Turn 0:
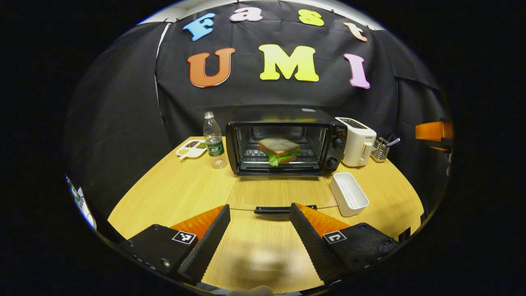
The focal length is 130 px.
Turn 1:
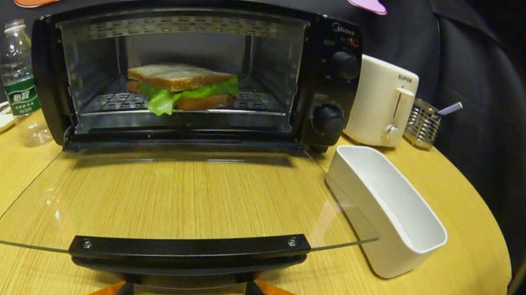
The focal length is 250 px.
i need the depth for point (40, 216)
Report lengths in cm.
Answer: 13.2 centimeters from the camera.
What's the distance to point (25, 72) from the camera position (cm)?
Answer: It's roughly 17.3 centimeters from the lens.
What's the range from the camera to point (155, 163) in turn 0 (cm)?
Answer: Roughly 66.3 centimeters.
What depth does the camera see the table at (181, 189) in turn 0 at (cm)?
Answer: It's 33.0 centimeters away.
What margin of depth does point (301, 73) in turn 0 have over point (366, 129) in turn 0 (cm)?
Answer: Roughly 23.8 centimeters farther from the camera.
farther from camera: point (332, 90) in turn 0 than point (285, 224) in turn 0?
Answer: Yes
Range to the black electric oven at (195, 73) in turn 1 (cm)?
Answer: Roughly 24.6 centimeters from the viewpoint.
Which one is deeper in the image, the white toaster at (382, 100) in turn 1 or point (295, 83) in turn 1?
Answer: The white toaster at (382, 100) in turn 1 is the farther one.
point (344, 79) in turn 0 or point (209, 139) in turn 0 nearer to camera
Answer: I'd say point (209, 139) in turn 0.
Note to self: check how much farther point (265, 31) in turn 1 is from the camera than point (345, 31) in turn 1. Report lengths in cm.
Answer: About 6.2 centimeters.
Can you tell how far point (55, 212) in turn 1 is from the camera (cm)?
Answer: Close to 14.1 centimeters.
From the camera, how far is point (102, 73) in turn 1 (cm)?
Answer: Depth: 27.5 centimeters.
